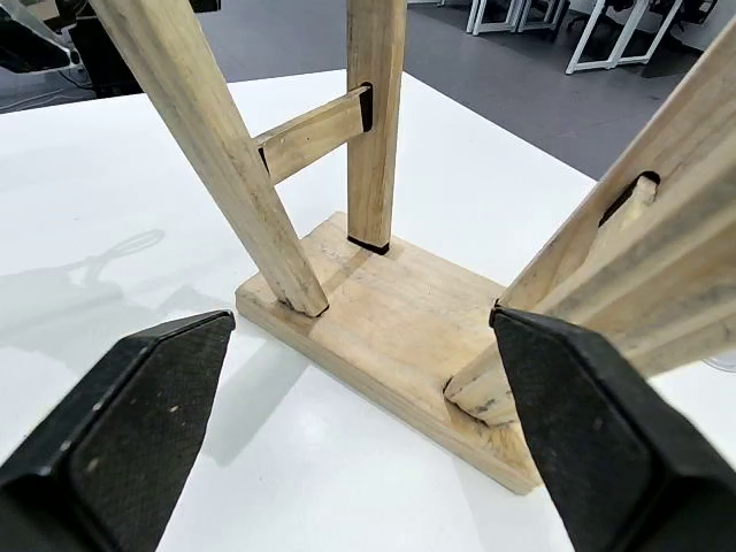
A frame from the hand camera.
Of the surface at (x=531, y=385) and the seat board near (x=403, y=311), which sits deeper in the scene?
Farther: the seat board near (x=403, y=311)
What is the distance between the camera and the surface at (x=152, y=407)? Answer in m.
Around 0.066 m.
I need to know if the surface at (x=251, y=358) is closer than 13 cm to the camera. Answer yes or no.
No
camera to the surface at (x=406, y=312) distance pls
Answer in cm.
26.3 cm or so.
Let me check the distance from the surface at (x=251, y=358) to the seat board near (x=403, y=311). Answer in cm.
About 11.8 cm apart.
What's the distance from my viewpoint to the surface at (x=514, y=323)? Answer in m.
Maybe 0.088 m.
